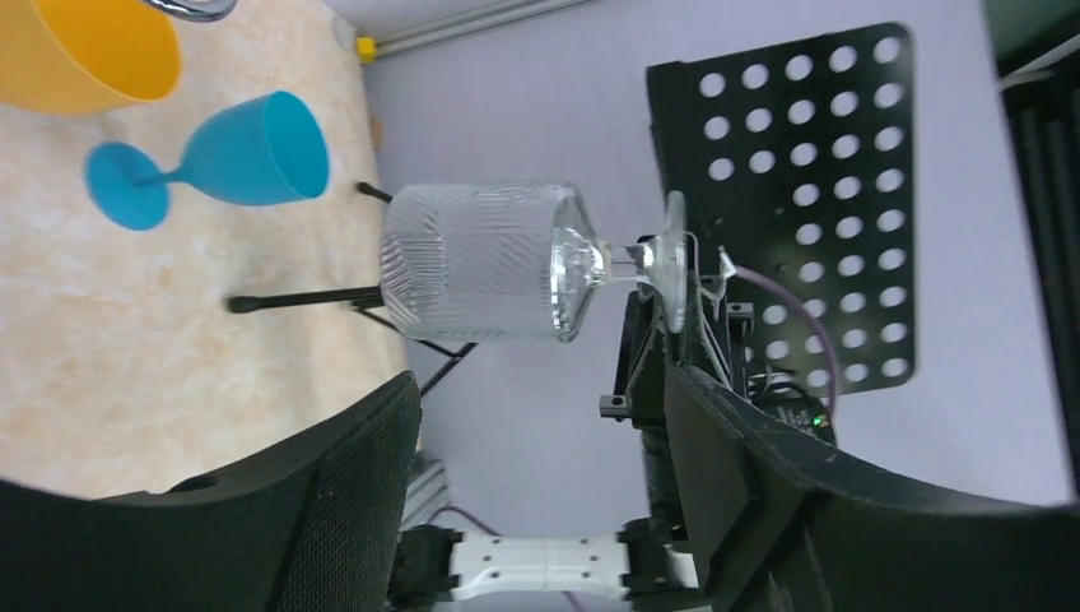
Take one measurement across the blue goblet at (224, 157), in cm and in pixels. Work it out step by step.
Actual size ~ 18.6 cm
Endpoints: (87, 184), (324, 139)
Apparent size = sqrt((324 - 87)**2 + (184 - 139)**2) = 241 px
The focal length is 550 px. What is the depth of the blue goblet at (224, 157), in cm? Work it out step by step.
Depth = focal length * actual size / apparent size = 550 * 18.6 / 241 = 42.4 cm
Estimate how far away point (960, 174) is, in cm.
77.1
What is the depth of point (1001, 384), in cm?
76.7
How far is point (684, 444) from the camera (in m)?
0.13
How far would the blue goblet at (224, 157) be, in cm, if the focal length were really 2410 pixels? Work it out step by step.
Depth = focal length * actual size / apparent size = 2410 * 18.6 / 241 = 186.0 cm
